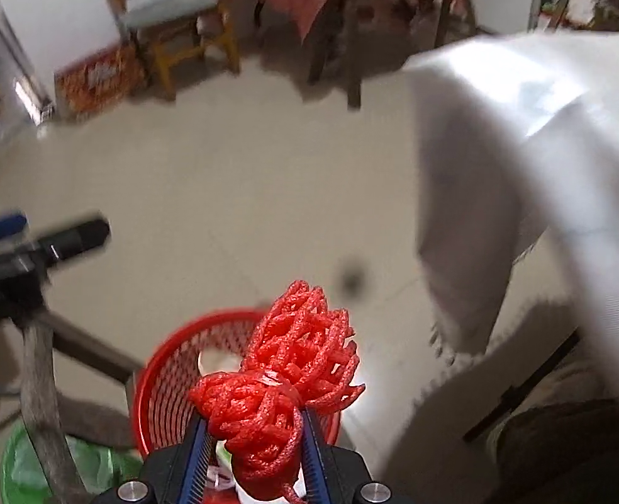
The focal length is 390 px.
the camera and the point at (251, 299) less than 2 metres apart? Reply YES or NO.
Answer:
YES
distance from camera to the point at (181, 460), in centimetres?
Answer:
I'd estimate 7.9 centimetres.
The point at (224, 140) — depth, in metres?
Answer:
The point at (224, 140) sits about 1.339 metres away.
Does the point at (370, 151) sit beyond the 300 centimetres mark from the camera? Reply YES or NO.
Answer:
NO
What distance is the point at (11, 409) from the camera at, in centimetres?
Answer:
Close to 74.5 centimetres.
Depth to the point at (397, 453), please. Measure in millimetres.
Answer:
The point at (397, 453) sits about 679 millimetres away.
